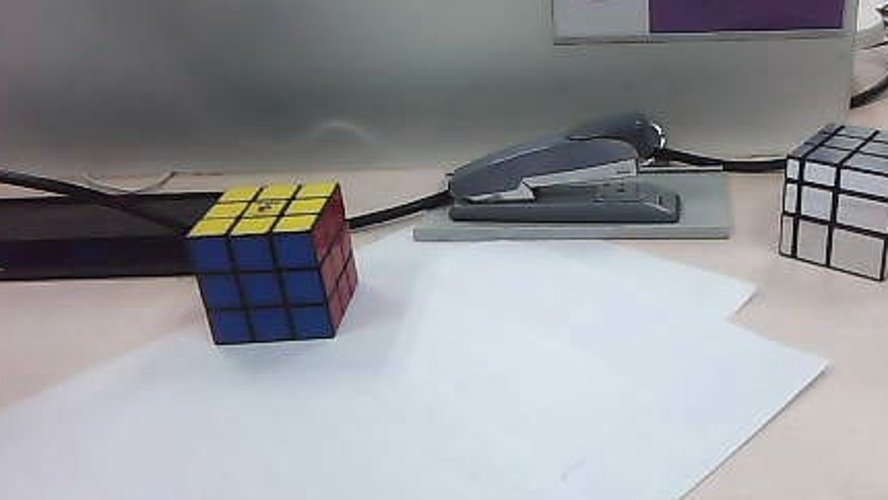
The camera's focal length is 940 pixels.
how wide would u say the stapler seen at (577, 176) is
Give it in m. ~0.050 m
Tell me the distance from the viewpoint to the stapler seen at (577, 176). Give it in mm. ~535 mm
